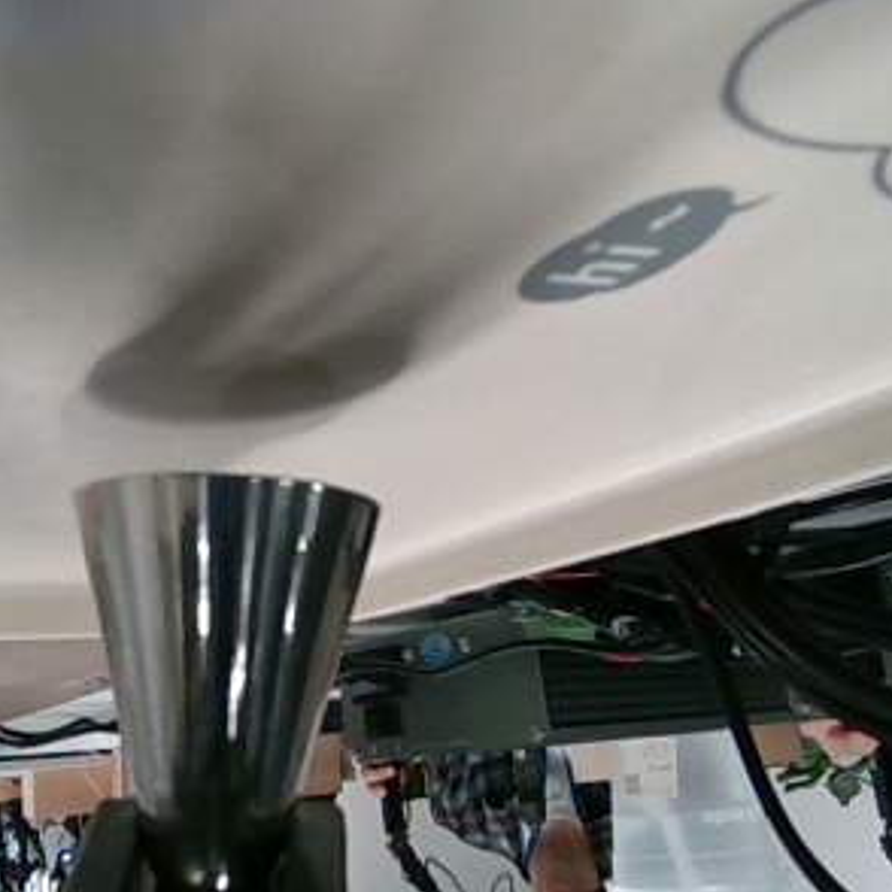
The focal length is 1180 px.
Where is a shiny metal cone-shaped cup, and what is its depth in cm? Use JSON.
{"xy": [223, 571], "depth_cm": 13.3}
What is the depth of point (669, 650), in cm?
40.9
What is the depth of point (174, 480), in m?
0.131
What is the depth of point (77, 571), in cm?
27.6
